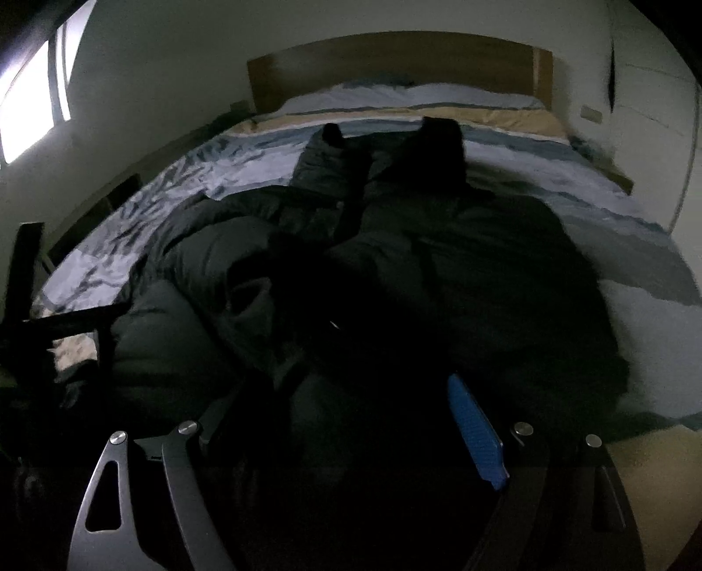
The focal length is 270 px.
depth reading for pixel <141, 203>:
66.9 cm.
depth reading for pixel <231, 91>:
136.6 cm.
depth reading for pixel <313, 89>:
129.7 cm.
